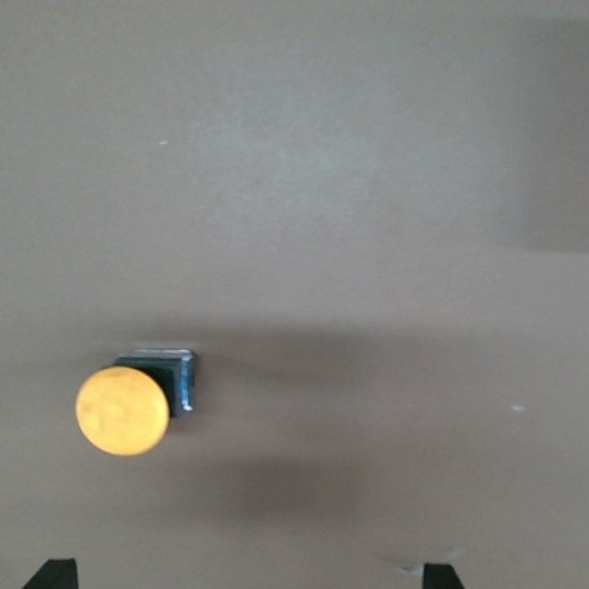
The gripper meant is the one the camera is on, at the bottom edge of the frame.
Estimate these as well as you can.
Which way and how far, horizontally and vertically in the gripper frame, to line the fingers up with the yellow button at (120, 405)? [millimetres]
62 millimetres left and 33 millimetres up.
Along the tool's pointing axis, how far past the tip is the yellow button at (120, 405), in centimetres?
8.9 centimetres.
